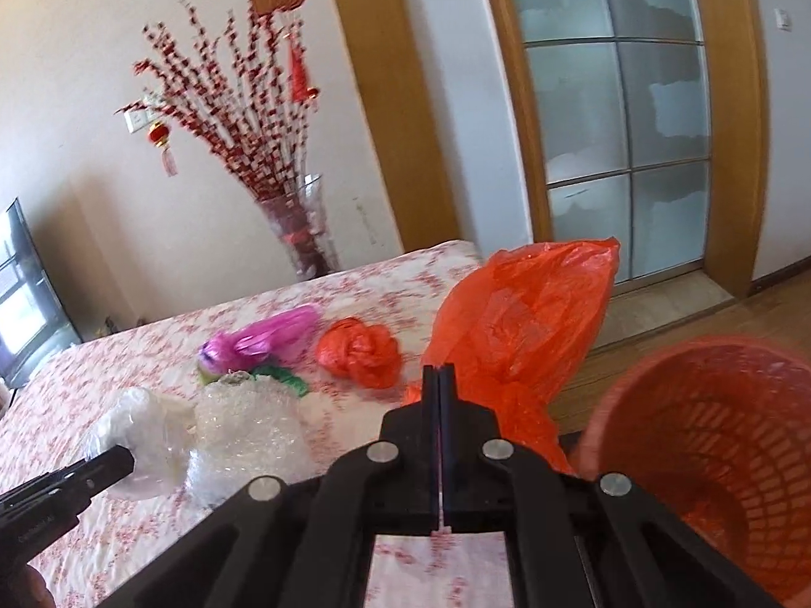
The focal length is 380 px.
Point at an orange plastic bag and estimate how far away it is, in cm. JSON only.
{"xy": [355, 350], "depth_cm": 34.4}
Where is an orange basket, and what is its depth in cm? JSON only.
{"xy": [725, 427], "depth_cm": 31.8}
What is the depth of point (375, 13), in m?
0.714
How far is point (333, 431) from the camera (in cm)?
31.6
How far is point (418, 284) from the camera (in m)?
0.513
